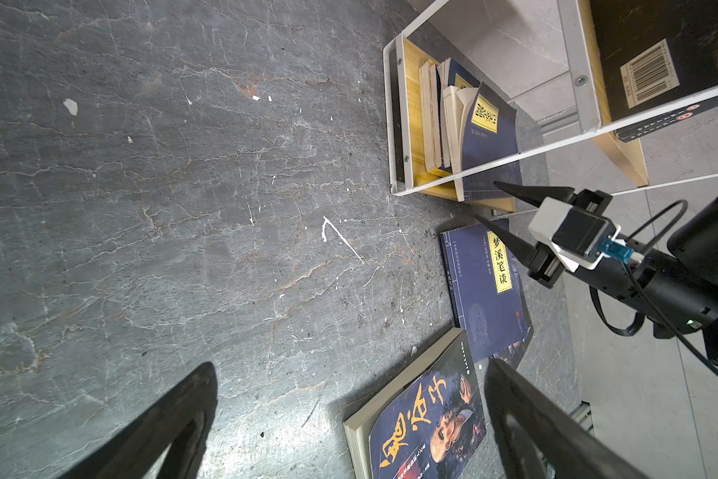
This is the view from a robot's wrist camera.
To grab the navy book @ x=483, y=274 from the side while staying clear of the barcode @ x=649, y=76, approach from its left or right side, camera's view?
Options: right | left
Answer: left
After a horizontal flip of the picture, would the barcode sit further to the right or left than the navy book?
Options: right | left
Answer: left
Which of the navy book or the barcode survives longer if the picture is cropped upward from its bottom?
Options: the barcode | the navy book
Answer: the barcode
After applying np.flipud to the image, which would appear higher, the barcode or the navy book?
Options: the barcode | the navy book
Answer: the navy book
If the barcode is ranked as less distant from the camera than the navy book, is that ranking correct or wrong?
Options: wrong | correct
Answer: correct
